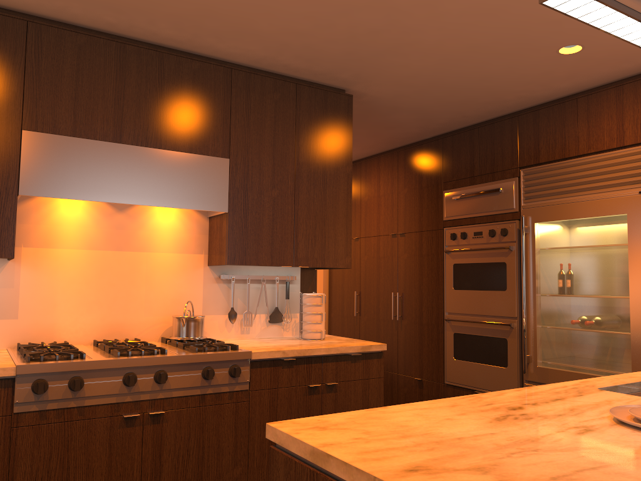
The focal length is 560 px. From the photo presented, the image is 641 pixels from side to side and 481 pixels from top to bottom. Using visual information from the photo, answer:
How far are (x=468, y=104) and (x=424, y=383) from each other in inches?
93.8

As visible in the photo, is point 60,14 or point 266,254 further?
point 266,254

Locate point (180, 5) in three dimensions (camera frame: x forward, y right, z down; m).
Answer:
(2.66, -0.67, -1.13)

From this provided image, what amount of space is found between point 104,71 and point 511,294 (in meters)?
3.09

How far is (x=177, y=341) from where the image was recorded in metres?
3.14

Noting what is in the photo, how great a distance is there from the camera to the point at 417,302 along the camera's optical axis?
4.98 m

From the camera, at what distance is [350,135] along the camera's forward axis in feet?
12.3

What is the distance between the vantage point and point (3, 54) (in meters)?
2.66

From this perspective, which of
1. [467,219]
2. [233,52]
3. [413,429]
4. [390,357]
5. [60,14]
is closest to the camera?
[413,429]

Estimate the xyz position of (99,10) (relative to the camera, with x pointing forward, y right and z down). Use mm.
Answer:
(2717, -1080, -1126)

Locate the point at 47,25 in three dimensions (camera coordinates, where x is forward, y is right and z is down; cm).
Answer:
(277, -136, -107)

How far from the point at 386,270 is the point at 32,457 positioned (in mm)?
3612

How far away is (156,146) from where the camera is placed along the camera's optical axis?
303 centimetres

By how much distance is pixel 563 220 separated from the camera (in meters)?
3.79

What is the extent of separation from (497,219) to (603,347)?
47.7 inches

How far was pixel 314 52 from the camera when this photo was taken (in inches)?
125

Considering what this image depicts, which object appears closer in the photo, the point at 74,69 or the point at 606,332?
the point at 74,69

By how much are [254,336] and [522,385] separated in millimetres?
1987

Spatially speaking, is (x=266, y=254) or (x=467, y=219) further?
(x=467, y=219)

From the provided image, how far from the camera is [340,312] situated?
5.98 metres

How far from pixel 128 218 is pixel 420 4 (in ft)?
6.46

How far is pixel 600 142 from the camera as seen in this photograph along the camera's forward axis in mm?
3593

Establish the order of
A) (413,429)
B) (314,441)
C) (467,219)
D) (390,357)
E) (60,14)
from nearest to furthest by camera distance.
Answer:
(314,441) → (413,429) → (60,14) → (467,219) → (390,357)
